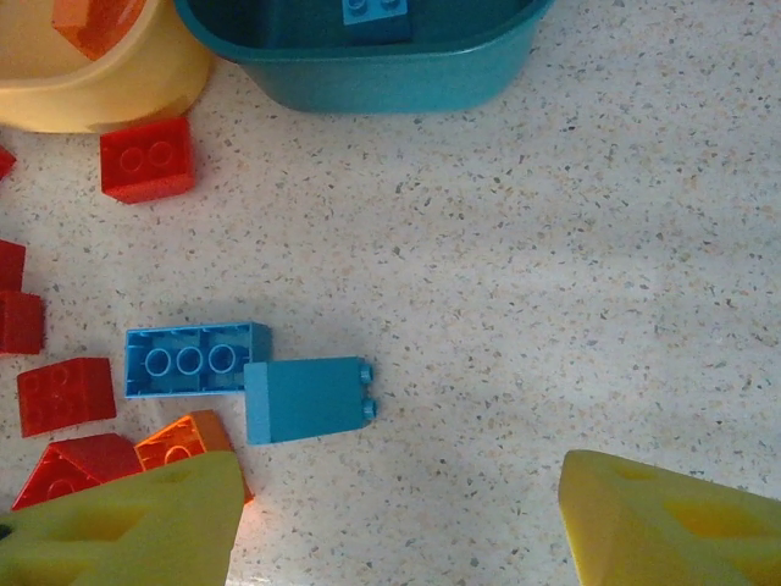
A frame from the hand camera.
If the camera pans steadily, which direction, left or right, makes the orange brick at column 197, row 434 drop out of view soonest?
Right.
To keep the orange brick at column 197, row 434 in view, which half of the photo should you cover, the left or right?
Right.
